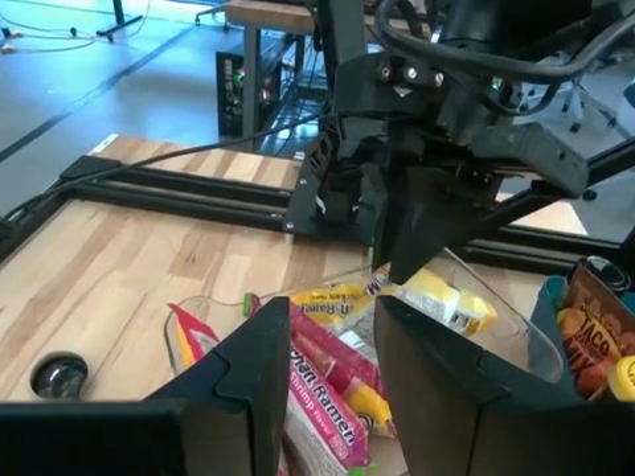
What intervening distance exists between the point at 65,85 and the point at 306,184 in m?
3.080

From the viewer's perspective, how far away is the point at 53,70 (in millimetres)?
3127

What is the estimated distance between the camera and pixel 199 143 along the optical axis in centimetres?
243.8

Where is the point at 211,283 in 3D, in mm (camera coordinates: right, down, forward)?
(-119, 51, 473)

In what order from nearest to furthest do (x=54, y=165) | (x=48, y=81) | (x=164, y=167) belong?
(x=164, y=167) → (x=54, y=165) → (x=48, y=81)

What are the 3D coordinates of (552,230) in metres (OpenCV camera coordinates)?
(0.312, -0.010, 0.582)

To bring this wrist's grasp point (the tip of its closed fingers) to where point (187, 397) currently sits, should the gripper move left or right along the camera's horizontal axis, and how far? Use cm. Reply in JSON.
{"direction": "left", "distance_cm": 2.3}

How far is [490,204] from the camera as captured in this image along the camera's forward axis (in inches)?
10.40

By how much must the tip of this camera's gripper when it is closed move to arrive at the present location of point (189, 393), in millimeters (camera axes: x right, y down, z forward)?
(-23, 2, -51)

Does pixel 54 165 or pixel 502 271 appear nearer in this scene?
pixel 502 271

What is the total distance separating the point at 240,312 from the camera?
1.461 feet

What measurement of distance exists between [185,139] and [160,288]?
2.176m

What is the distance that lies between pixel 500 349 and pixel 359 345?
22.3 cm

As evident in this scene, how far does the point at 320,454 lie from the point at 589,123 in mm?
3447

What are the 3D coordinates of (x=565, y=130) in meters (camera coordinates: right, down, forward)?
(1.634, -0.712, 2.889)

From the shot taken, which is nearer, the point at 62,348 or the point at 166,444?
the point at 166,444

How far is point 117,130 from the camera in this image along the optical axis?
2493 millimetres

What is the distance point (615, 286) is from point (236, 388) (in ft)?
1.332

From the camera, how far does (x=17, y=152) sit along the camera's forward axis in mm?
2209

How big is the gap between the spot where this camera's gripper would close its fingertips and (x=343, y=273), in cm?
39.7

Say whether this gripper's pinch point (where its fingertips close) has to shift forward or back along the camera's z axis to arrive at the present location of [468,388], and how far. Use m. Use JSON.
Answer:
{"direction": "back", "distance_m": 0.047}

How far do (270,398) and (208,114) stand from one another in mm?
2888

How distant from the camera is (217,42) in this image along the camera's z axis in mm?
3903

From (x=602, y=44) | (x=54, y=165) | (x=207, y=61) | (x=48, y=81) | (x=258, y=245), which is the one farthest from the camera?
(x=207, y=61)

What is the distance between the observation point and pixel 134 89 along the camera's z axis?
2961 millimetres

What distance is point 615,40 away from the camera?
208mm

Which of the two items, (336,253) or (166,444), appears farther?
(336,253)
